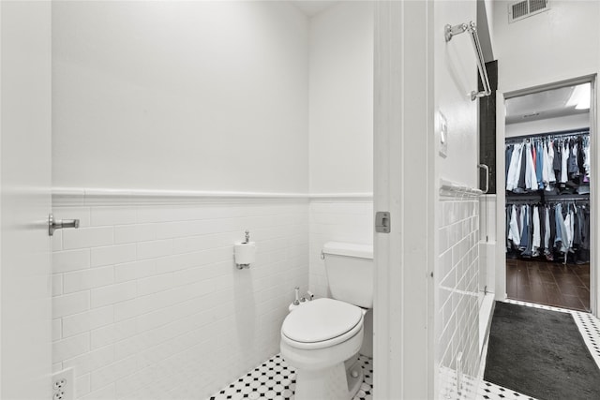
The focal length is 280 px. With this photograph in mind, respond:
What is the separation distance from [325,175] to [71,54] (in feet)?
4.93

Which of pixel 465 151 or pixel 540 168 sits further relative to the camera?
pixel 540 168

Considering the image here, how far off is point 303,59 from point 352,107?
56 centimetres

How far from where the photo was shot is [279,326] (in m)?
1.86

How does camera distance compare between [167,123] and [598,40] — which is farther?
[598,40]

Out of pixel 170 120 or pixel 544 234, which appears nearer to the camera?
pixel 170 120

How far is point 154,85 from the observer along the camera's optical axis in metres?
1.25

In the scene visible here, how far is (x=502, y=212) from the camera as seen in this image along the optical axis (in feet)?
8.38

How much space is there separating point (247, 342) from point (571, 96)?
15.1ft

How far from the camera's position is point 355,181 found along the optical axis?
1.92m

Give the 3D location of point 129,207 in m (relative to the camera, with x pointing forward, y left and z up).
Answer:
(1.15, 0.70, -0.03)

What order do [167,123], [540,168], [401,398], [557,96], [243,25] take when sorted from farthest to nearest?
[540,168] > [557,96] > [243,25] > [167,123] > [401,398]

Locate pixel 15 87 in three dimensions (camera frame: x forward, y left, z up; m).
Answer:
(0.40, 0.41, 0.16)

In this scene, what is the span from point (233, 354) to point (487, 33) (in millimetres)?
2724

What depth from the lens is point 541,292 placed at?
277 centimetres

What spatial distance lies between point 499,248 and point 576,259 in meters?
2.73

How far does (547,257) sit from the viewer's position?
429 cm

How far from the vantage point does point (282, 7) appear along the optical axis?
6.31 ft

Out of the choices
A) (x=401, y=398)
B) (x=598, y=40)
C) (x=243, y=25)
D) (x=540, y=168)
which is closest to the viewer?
(x=401, y=398)

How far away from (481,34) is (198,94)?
205 cm

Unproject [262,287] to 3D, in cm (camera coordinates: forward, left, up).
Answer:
(174, 23, -54)

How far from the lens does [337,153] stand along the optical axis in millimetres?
2012

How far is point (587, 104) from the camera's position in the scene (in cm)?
376
